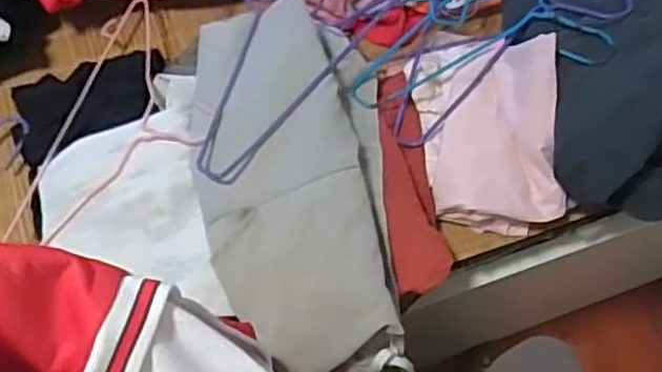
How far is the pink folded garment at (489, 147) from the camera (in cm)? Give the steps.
Opposite edges: (497, 43), (498, 234)
True size ≈ 19.5 cm
Size in the image = √((498 - 497)² + (234 - 43)²) = 191 px
Focal length ≈ 720 px
Distance = focal length × true size / size in the image = 720 × 19.5 / 191 = 73.5 cm
